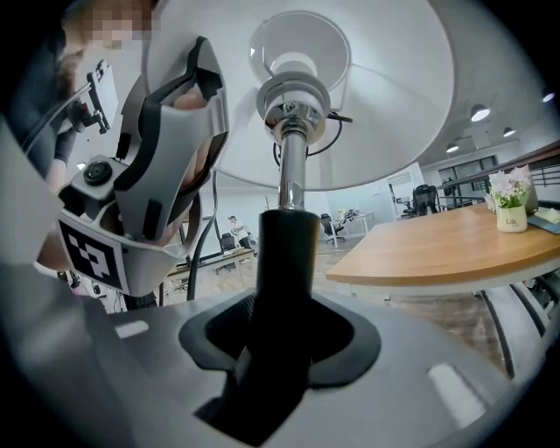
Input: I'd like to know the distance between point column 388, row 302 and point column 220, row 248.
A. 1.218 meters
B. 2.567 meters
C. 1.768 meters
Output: C
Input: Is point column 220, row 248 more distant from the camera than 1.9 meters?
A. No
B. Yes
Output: A
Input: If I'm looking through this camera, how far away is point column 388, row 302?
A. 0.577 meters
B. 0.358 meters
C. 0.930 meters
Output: C
